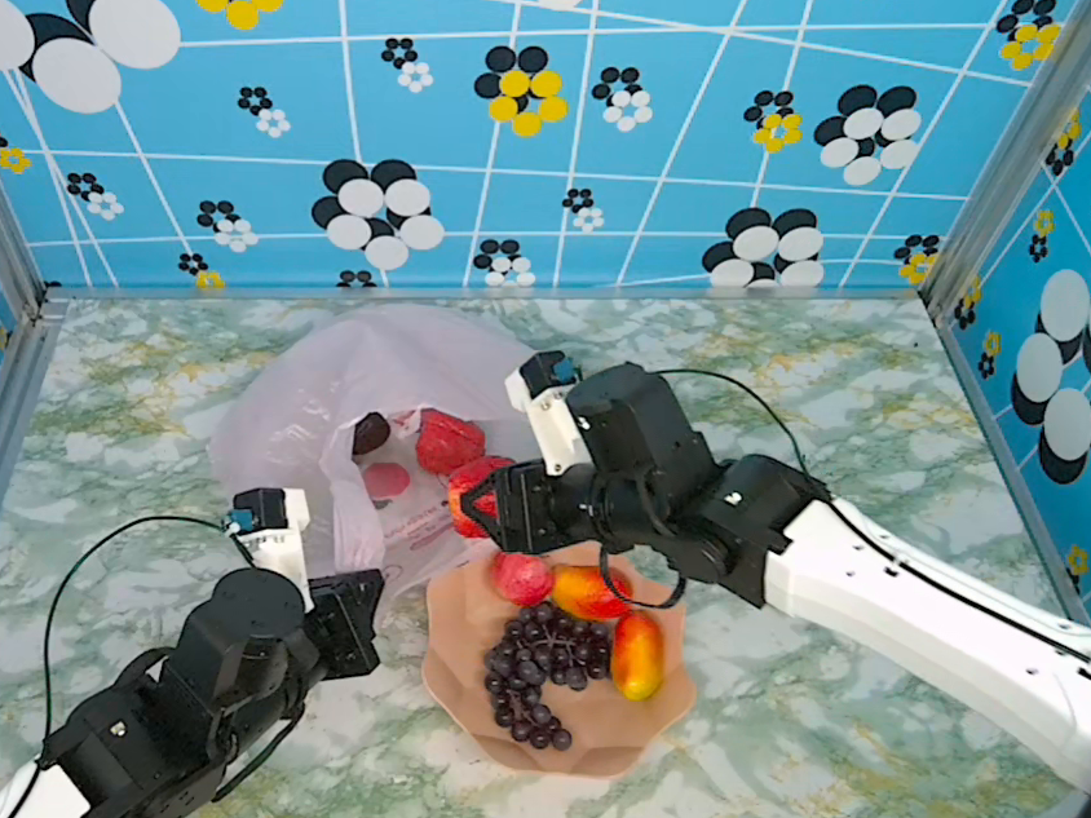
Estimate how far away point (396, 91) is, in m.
1.049
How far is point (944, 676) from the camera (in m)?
0.499
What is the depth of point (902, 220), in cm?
117.7
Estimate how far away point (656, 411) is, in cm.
60.3
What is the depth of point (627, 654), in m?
0.854
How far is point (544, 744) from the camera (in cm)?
83.3
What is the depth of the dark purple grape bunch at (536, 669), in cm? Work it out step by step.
Opposite edges: (493, 648), (579, 690)
Physical size ≈ 9.3 cm
Size in pixels = √((579 - 493)² + (690 - 648)²) = 96 px
Focal length ≈ 950 px
Depth = focal length × physical size / size in pixels = 950 × 9.3 / 96 = 92.0 cm
